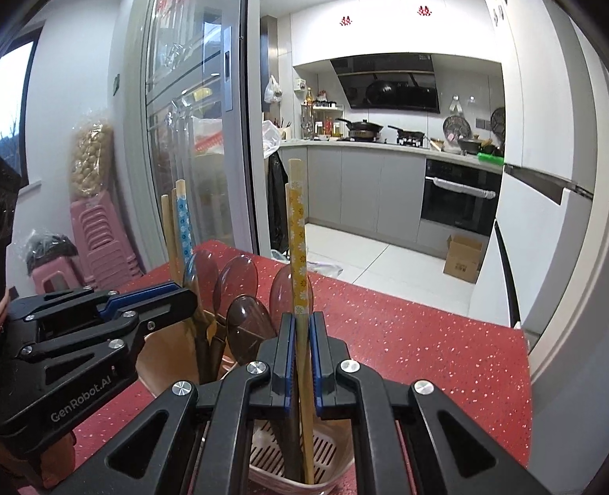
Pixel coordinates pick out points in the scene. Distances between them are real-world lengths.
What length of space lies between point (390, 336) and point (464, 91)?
2216 millimetres

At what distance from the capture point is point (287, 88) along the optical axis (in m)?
2.08

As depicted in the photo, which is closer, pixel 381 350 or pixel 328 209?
pixel 381 350

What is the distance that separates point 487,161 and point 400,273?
3.248ft

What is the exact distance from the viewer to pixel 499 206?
0.87 metres

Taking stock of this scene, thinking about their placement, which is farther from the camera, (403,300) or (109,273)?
(109,273)

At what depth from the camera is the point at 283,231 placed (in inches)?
35.41

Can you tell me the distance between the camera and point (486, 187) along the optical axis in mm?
1259

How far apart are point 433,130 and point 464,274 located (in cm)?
127.1

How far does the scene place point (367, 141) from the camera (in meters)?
1.86

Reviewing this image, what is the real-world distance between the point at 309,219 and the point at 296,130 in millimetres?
931

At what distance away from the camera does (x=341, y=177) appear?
1970 millimetres

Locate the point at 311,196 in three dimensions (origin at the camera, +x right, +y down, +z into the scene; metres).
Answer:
(0.063, -0.472, 2.234)

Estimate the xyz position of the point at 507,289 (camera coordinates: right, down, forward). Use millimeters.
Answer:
(555, 105, 480)

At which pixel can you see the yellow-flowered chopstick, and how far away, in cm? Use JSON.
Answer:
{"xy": [297, 243], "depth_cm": 13.3}

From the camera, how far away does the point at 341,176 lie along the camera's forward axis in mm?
1967

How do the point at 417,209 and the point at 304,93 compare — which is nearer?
the point at 417,209

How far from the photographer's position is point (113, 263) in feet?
3.66

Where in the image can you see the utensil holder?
(338, 469)
